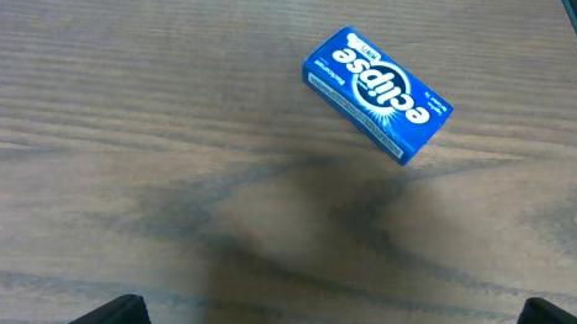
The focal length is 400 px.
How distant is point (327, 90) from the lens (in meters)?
0.216

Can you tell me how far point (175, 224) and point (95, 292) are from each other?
47mm

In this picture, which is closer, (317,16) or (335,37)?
(335,37)

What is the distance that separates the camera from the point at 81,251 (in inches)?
7.97

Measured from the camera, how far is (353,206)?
20.7 centimetres

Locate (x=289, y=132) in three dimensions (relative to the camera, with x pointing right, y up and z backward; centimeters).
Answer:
(0.1, 1.6, -22.5)

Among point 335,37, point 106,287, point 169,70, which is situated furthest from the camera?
point 169,70

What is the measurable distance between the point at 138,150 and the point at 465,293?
18.4 cm

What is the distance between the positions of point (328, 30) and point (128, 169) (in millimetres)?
142

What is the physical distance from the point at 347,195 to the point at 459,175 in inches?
2.51

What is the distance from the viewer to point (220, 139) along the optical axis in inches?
8.82

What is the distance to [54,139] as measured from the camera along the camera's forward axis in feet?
0.742

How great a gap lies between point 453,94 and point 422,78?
21mm

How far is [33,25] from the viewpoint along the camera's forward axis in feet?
0.841

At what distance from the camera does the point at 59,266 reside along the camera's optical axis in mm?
200

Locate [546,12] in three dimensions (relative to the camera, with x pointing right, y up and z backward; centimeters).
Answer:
(17.5, 10.1, -25.6)

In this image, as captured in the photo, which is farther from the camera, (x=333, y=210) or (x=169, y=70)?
(x=169, y=70)

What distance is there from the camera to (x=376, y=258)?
0.196 m

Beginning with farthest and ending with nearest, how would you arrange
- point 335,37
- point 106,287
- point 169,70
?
point 169,70 > point 335,37 > point 106,287

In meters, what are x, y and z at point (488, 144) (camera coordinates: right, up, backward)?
(0.115, 0.010, -0.219)

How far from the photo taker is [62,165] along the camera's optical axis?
220mm

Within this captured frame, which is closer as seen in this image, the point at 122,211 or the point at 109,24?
the point at 122,211

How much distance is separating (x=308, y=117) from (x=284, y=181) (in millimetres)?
41
